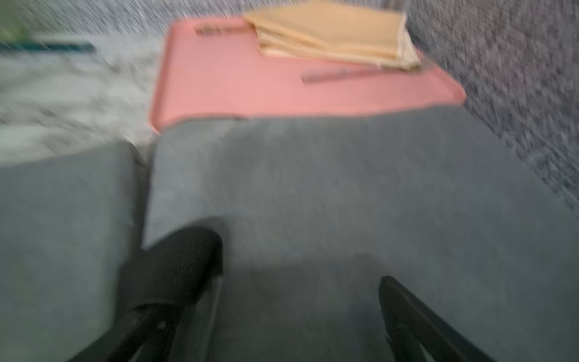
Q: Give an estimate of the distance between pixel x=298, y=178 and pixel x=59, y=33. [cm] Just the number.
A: 48.0
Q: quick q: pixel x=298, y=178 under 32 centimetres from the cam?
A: Yep
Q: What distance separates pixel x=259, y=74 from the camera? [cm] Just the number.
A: 28.7
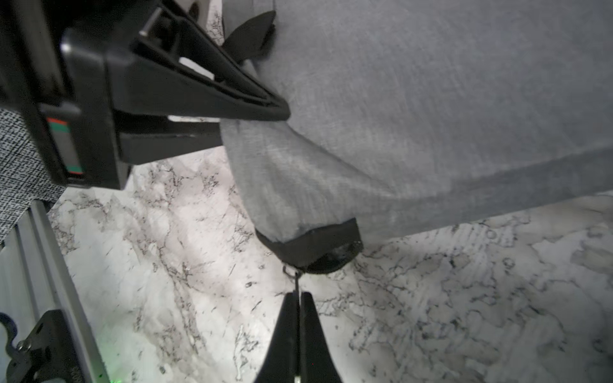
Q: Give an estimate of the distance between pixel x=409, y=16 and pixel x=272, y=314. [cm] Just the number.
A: 20.6
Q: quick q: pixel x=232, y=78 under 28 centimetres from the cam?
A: Yep
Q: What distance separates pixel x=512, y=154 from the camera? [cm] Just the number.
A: 9.6
